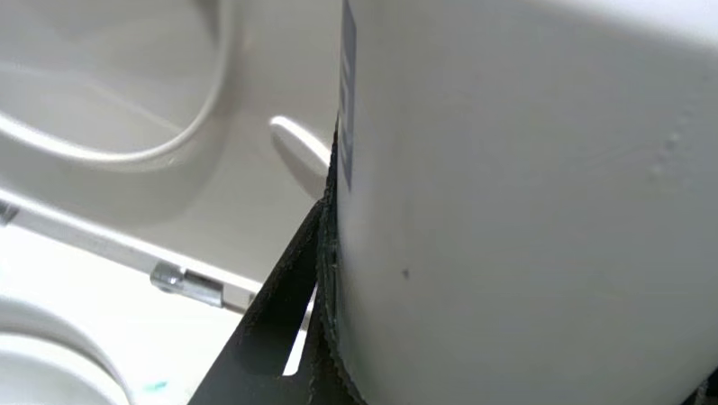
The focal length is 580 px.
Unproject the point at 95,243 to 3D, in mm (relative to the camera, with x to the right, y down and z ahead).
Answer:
(-198, 32, 459)

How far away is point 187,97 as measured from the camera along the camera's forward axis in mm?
346

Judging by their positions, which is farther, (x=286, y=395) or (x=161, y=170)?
(x=161, y=170)

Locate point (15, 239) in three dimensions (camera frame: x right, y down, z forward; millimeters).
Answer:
(-261, 29, 468)

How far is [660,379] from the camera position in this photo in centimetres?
5.6

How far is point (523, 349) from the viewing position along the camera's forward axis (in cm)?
5.5

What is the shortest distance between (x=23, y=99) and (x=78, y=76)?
0.05 meters

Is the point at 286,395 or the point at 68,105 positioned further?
the point at 68,105

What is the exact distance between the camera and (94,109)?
371 mm

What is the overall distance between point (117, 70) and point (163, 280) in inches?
6.78

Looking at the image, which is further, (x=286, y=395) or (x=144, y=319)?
(x=144, y=319)

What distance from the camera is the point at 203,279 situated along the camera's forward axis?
445mm

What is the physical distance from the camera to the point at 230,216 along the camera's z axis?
0.39 metres

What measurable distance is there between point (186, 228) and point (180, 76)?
0.12m

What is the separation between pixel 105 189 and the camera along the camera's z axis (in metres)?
0.41

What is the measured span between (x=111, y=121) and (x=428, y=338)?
357mm

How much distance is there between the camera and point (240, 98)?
32.1cm
